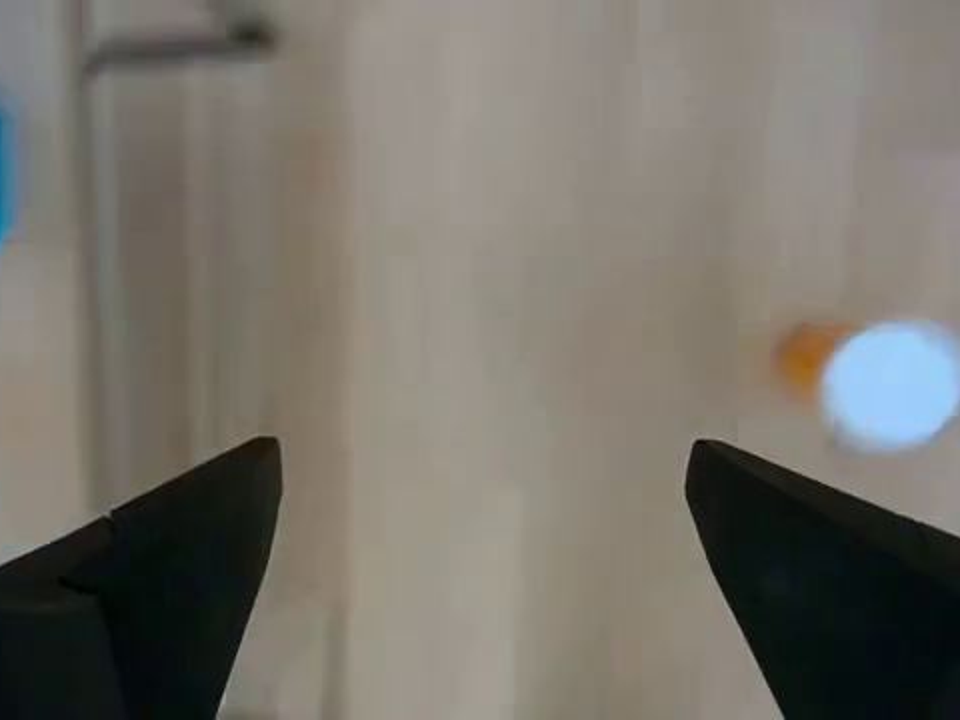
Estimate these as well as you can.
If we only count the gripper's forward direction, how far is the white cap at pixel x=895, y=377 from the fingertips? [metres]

About 0.12 m, forward only.

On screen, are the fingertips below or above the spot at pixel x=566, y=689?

The fingertips appear above the spot at pixel x=566, y=689 in the camera image.

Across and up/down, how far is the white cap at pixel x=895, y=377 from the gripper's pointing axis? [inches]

The alignment correction needed for the white cap at pixel x=895, y=377 in the tool frame is 6 in right and 1 in down.

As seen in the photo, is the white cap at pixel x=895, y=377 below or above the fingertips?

The white cap at pixel x=895, y=377 appears above the fingertips in the photo.

